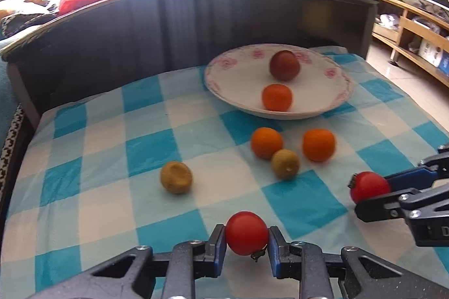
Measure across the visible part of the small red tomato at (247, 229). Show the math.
Real size ≈ 2.7 cm
Endpoints: (240, 255), (253, 213)
Apparent size = √((253 - 240)² + (255 - 213)²) = 44 px
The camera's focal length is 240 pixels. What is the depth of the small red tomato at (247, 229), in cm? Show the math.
Distance from the camera = focal length × real size / apparent size = 240 × 2.7 / 44 = 14.7 cm
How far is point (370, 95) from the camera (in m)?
0.304
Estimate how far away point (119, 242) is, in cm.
17.1
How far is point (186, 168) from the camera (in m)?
0.198
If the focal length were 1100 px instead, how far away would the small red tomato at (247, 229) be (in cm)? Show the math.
Distance from the camera = focal length × real size / apparent size = 1100 × 2.7 / 44 = 67.5 cm
